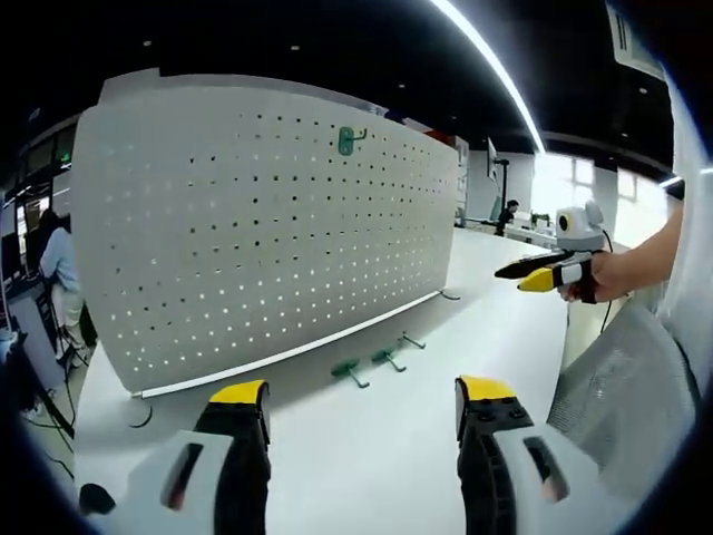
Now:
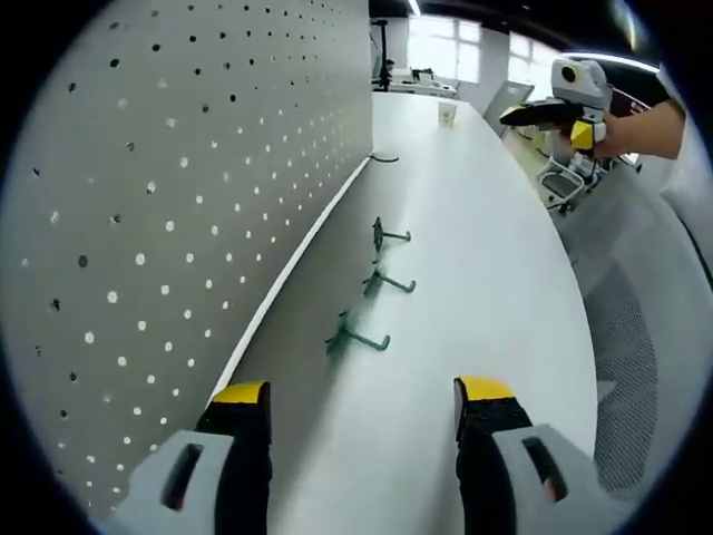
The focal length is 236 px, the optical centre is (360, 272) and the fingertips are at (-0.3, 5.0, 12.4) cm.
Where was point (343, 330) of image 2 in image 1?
[347, 370]
